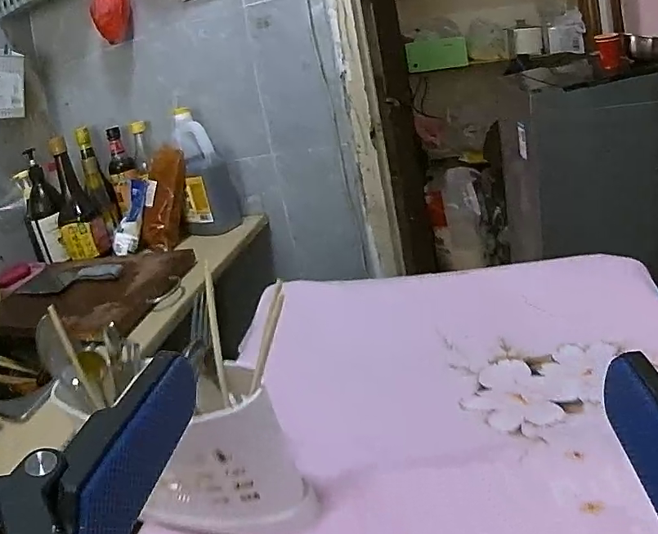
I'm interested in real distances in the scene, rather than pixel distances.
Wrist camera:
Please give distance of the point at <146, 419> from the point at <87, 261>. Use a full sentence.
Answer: Measured in 3D, the distance from the point at <146, 419> to the point at <87, 261> is 92.8 centimetres.
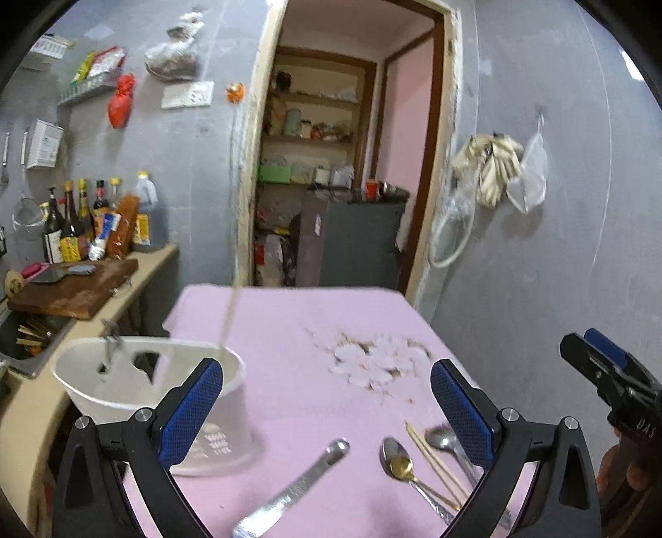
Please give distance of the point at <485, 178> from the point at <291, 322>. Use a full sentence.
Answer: Measured in 3D, the distance from the point at <485, 178> to the point at <291, 322> is 76.0 centimetres.
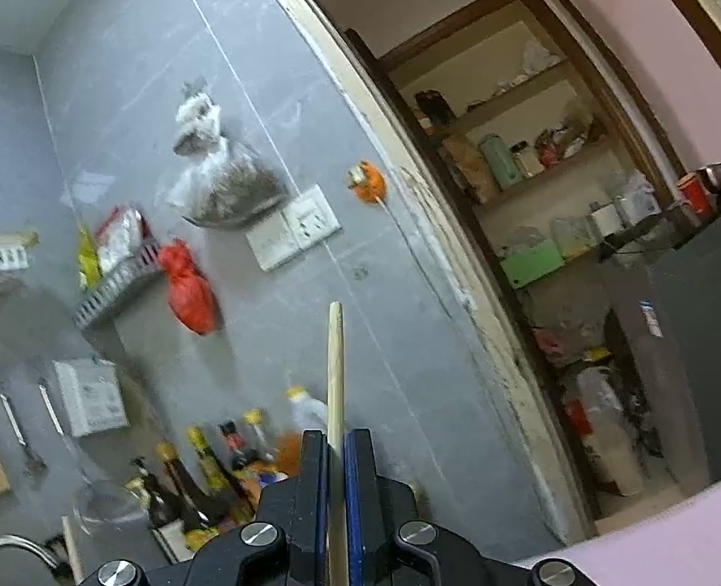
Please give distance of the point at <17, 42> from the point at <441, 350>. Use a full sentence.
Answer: Measured in 3D, the distance from the point at <17, 42> to the point at <441, 350> is 154.3 centimetres.
